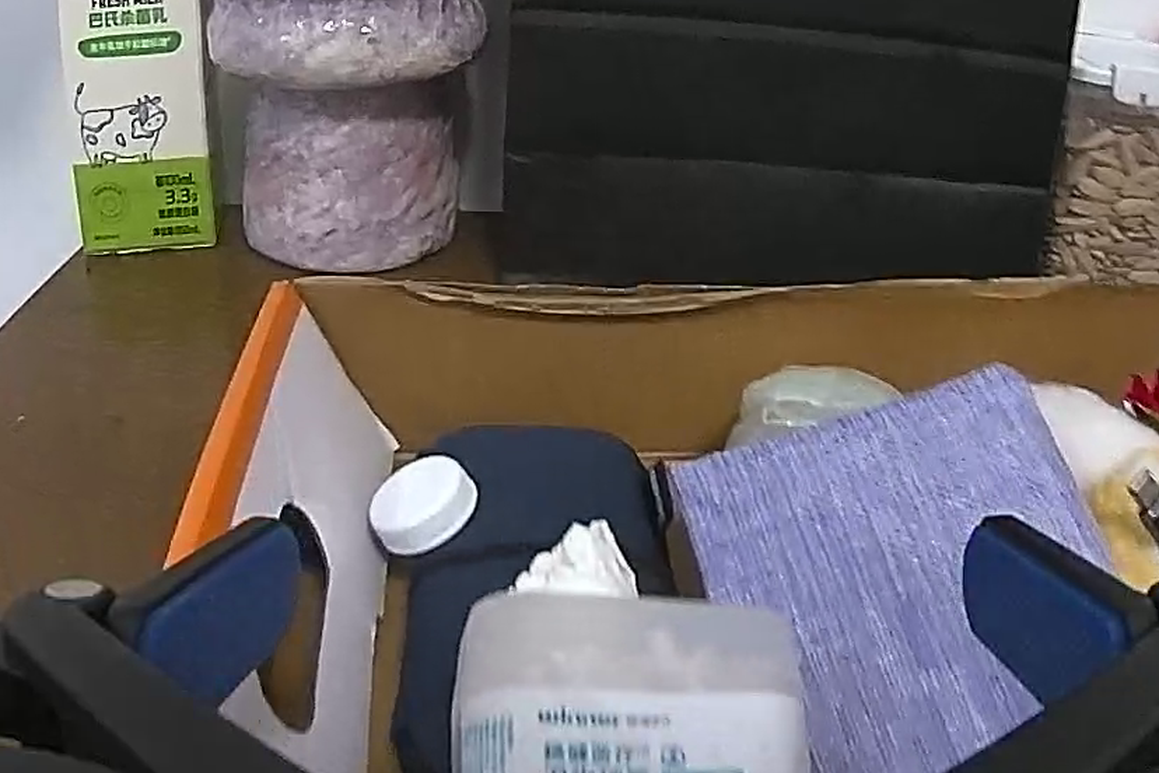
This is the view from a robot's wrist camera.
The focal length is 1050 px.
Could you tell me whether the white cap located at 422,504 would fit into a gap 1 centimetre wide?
No.
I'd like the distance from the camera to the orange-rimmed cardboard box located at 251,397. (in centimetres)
Roughly 24.9 centimetres from the viewpoint.
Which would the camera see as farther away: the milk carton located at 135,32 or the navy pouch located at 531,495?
The milk carton is more distant.
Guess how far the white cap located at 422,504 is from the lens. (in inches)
10.7 inches or so.
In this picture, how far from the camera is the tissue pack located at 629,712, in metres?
Approximately 0.173 metres.
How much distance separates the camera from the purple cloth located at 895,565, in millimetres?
That's 239 millimetres.
